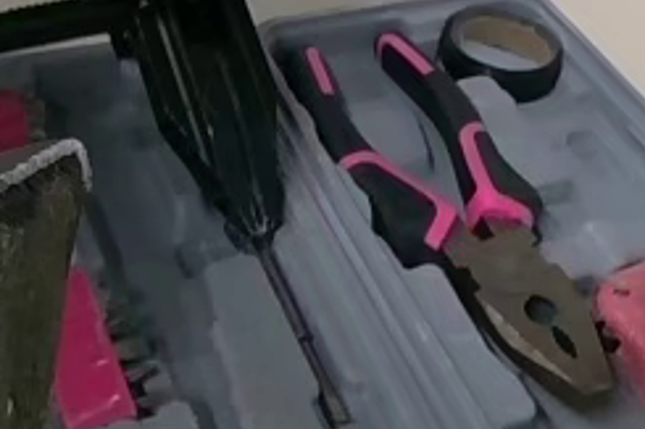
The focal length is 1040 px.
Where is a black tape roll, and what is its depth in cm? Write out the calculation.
Position in the image: (493, 43)
Opposite edges: (446, 28), (559, 72)
Apparent size = sqrt((559 - 446)^2 + (72 - 28)^2) = 121 px
True size ≈ 4.2 cm
Depth = focal length * true size / apparent size = 1040 * 4.2 / 121 = 36.1 cm
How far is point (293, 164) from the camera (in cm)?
30.0
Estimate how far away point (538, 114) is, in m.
0.349
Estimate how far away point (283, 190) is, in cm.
29.1
